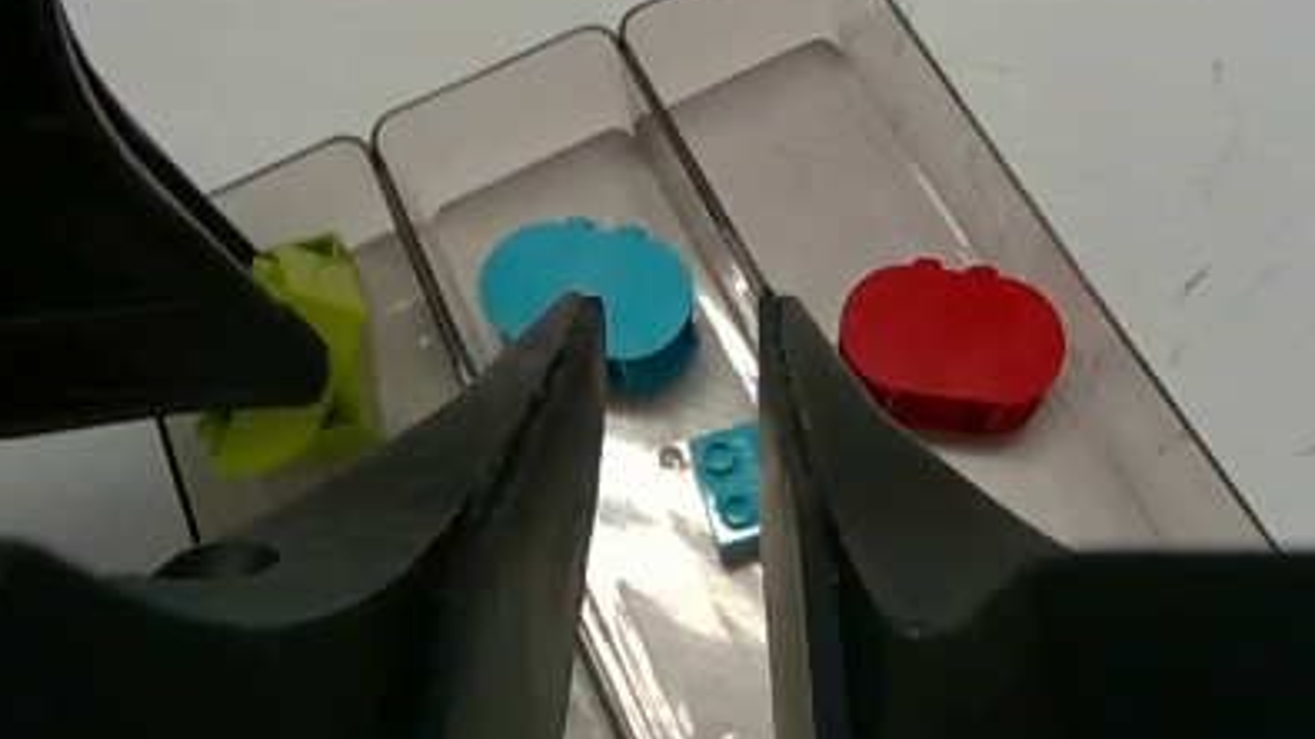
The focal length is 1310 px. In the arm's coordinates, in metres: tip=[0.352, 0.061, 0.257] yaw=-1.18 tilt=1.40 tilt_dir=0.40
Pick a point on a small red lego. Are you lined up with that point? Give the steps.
Small red lego: at (957, 347)
Spot straight below the gripper: (757, 674)
Gap right in the image ~ 0.058 m
Gap up in the image ~ 0.082 m
Image right, in the arm's axes = (cos(yaw), sin(yaw)) = (cos(-1.18), sin(-1.18)) = (0.381, -0.925)
Image up, in the arm's axes = (-sin(yaw), cos(yaw)) = (0.925, 0.381)
Move = gap right * image right + gap up * image up = 0.058 * (0.381, -0.925) + 0.082 * (0.925, 0.381) = (0.098, -0.022) m
Goal = tip + move = (0.352, 0.061) + (0.098, -0.022) = (0.450, 0.039) m
Length of the move = sqrt(0.098**2 + (-0.022)**2) = 0.100 m
Lined up (within 0.02 m)? 0.100 >= 0.02, so no
